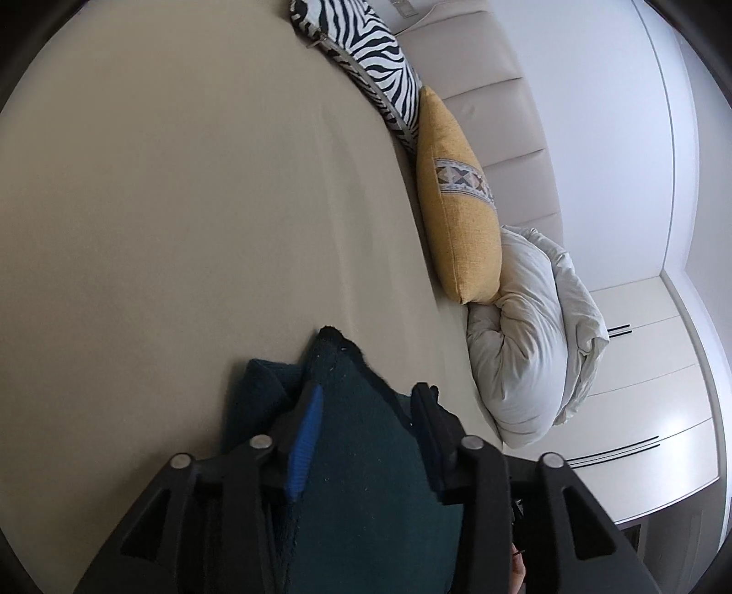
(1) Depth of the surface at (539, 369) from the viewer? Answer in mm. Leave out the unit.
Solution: 498
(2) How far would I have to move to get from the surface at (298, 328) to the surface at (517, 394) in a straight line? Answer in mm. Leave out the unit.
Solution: 546
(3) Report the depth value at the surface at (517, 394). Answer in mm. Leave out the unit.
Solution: 518
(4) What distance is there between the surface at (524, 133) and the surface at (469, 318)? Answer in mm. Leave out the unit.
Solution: 1196
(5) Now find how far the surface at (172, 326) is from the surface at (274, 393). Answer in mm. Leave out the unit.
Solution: 49
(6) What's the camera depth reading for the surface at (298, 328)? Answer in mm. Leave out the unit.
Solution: 144
